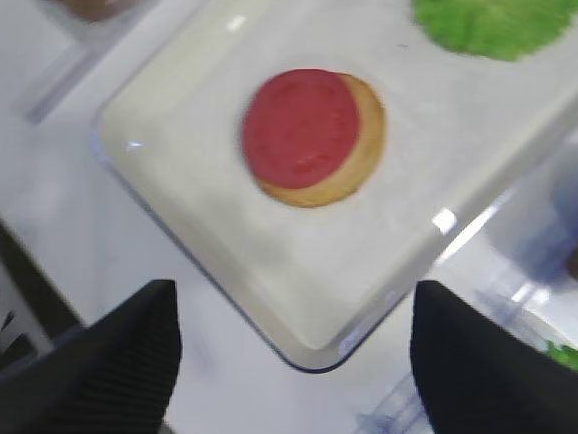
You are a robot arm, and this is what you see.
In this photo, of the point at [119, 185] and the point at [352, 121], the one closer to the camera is the point at [352, 121].
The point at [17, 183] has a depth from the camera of 0.401 m.
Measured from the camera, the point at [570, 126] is 0.315 m away.
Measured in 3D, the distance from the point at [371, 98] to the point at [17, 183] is 0.289 m.
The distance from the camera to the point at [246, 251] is 0.351 m.
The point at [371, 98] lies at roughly 0.328 m from the camera.
